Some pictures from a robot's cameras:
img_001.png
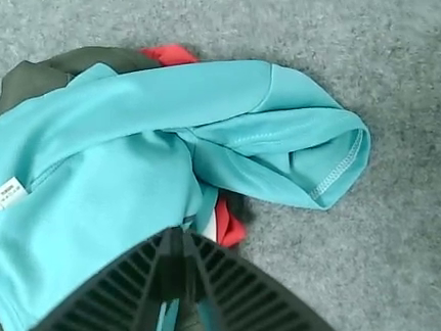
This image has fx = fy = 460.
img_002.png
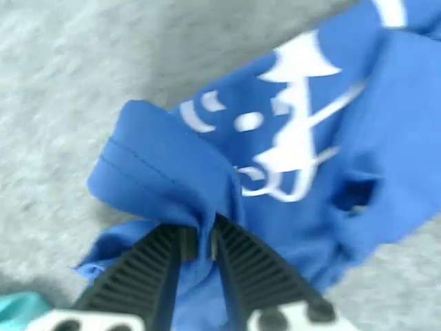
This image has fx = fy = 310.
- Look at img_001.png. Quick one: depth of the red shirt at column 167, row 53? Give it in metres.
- Around 0.303 m.
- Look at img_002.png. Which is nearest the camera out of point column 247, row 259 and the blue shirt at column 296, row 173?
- I'd say point column 247, row 259.
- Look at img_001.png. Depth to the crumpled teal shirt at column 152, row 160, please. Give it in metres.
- Approximately 0.242 m.
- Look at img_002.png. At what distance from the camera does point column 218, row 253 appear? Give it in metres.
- Roughly 0.109 m from the viewpoint.
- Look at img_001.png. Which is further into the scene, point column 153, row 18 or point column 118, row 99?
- Point column 153, row 18 is further.
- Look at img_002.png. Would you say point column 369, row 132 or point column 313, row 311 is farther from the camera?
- It would be point column 369, row 132.
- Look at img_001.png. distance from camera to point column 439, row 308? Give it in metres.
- Somewhere near 0.289 m.
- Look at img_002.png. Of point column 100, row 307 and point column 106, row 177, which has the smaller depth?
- The nearer one is point column 100, row 307.
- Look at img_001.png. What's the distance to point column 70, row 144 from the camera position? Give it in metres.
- Point column 70, row 144 sits about 0.238 m away.
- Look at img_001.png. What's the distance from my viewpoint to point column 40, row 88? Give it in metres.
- I'd say 0.265 m.
